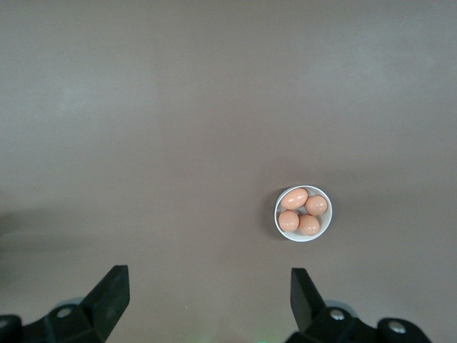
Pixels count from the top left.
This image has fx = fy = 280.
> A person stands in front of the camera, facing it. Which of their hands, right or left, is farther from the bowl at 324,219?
right
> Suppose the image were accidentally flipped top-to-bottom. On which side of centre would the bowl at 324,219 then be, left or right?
right
